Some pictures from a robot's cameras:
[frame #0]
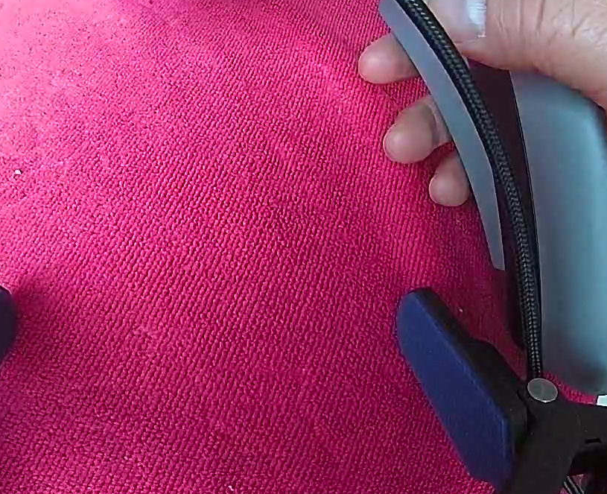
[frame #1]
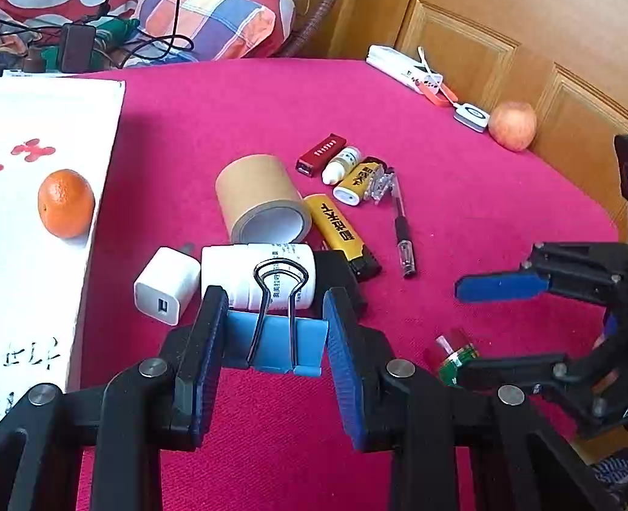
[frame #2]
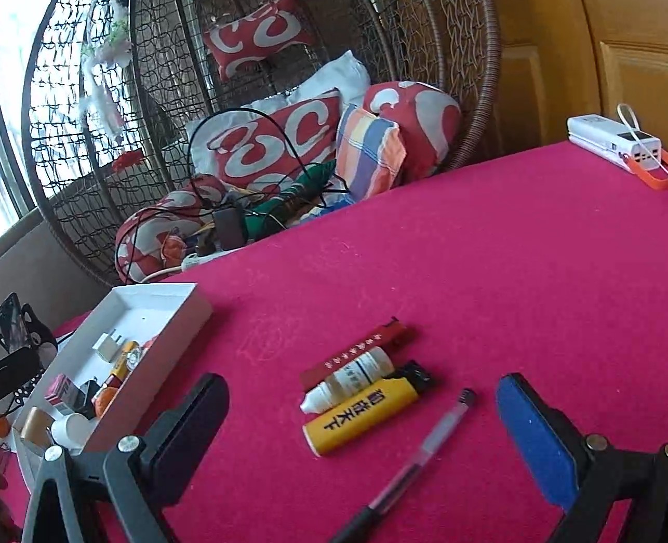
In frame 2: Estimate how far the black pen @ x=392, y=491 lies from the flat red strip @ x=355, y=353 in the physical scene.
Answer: 3.7 inches
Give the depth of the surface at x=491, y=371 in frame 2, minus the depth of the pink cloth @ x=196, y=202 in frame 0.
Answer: 1.4 inches
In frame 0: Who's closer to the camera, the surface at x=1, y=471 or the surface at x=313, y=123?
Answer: The surface at x=1, y=471
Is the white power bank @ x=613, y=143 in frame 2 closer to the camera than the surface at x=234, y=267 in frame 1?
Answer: No
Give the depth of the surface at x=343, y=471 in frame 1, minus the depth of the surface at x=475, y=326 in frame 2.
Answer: -1.5 inches
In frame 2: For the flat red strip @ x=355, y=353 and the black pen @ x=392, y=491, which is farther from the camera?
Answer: The flat red strip
